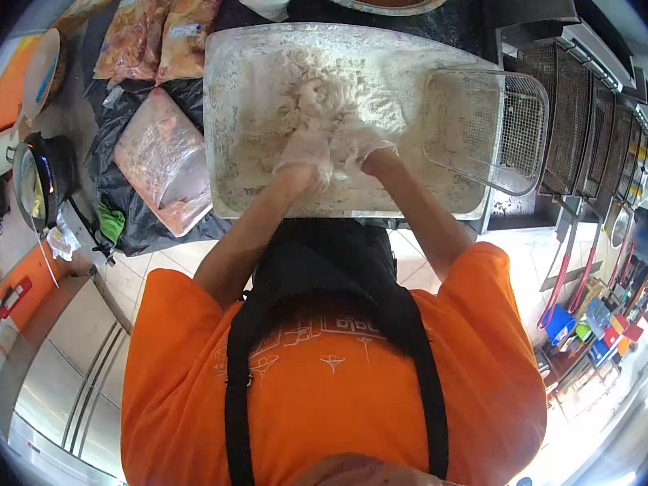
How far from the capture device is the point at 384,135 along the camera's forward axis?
0.484m

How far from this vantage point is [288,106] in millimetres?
432

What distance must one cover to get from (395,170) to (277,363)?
0.309 m

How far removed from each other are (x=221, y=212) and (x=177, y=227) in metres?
0.241

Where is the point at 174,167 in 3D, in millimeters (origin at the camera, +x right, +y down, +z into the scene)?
(-340, -171, 474)

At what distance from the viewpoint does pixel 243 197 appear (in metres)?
0.436

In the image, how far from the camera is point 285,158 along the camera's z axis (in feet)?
1.217

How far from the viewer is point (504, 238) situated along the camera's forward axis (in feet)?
5.838

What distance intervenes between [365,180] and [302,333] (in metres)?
0.420

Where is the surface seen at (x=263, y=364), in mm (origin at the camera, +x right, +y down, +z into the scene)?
(-53, 105, 194)

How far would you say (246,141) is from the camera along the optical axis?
0.472 m

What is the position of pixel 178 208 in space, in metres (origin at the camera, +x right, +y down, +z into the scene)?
(-0.358, -0.084, 0.536)

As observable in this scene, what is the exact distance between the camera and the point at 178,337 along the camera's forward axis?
0.223 m

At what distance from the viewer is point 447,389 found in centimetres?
16.4

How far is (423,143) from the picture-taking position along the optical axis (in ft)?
1.609
